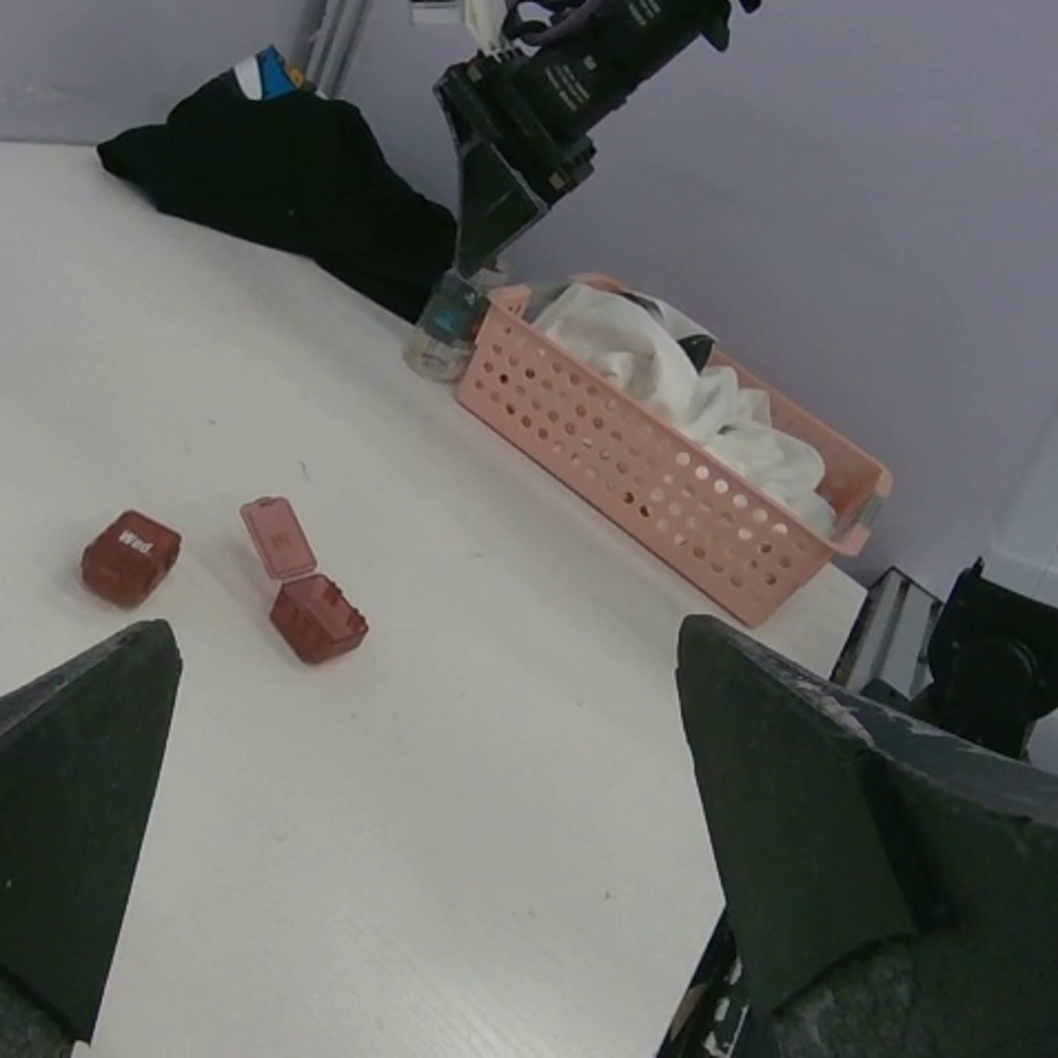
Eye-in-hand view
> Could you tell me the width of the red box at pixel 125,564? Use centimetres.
My estimate is 4.0 cm.
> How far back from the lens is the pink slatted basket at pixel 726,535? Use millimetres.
It's about 561 mm away.
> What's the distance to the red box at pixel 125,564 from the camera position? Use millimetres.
The red box at pixel 125,564 sits about 356 mm away.
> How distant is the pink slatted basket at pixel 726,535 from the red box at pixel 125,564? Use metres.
Close to 0.377 m.
